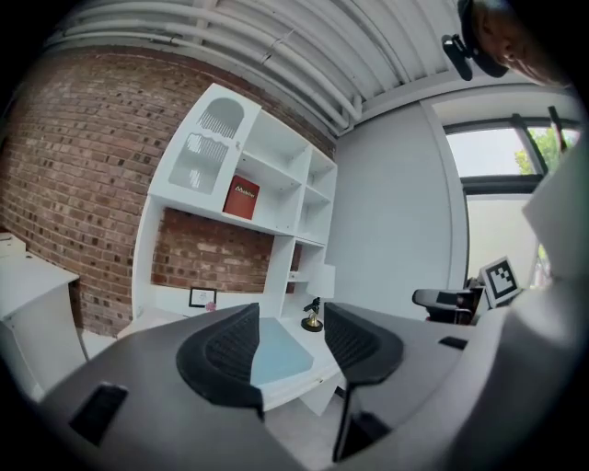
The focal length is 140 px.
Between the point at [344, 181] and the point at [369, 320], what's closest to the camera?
For the point at [344, 181] versus the point at [369, 320], closer to the camera is the point at [369, 320].

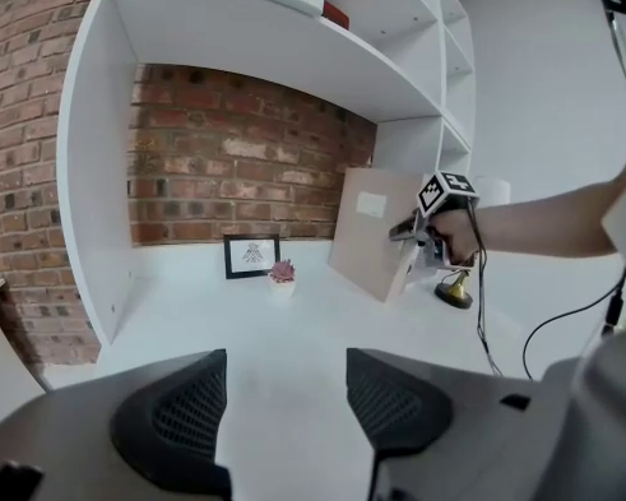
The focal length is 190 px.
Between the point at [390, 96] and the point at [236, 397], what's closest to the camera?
For the point at [390, 96] versus the point at [236, 397], closer to the camera is the point at [236, 397].

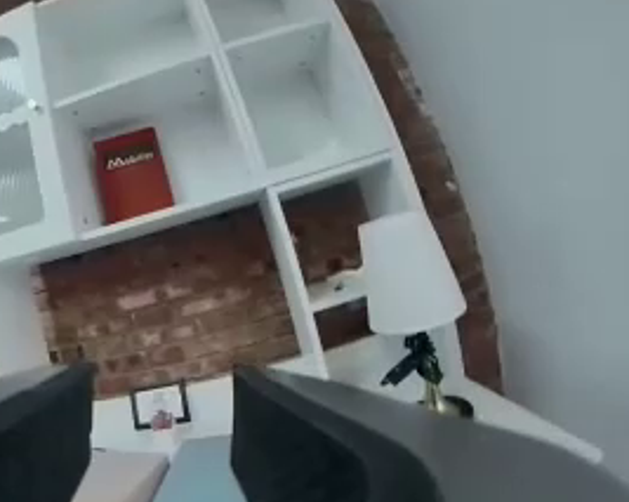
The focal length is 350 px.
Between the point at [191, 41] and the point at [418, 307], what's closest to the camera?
For the point at [191, 41] versus the point at [418, 307], closer to the camera is the point at [418, 307].

